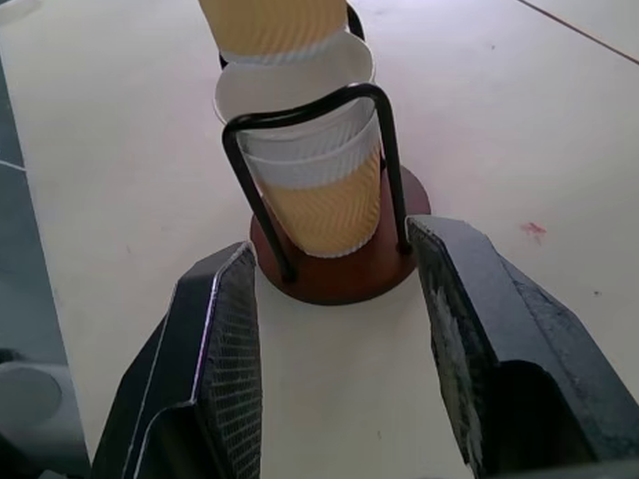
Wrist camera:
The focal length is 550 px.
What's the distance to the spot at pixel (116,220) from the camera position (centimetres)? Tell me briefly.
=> Relative to the camera, the spot at pixel (116,220) sits at a depth of 34.0 cm.
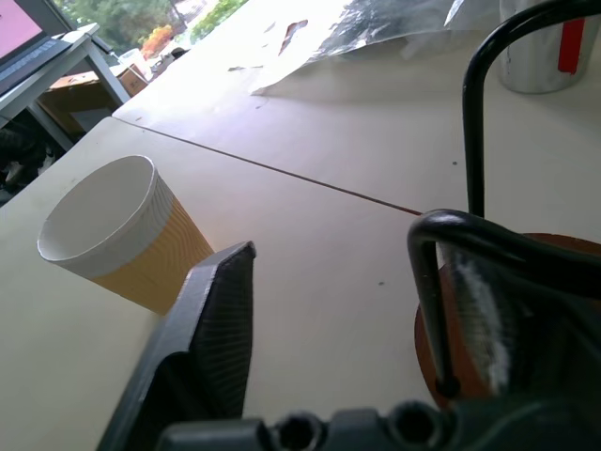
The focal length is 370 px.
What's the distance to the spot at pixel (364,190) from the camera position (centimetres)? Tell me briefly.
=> Relative to the camera, the spot at pixel (364,190) sits at a depth of 25.6 cm.
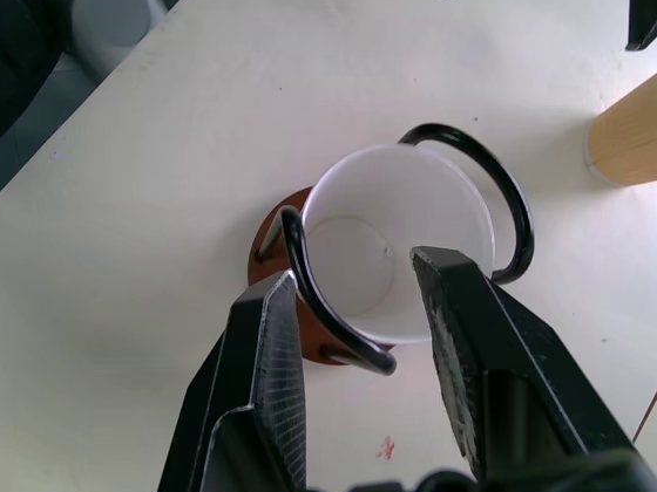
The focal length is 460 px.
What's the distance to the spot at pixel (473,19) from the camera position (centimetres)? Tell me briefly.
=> Relative to the camera, the spot at pixel (473,19) sits at a depth of 31.9 cm.
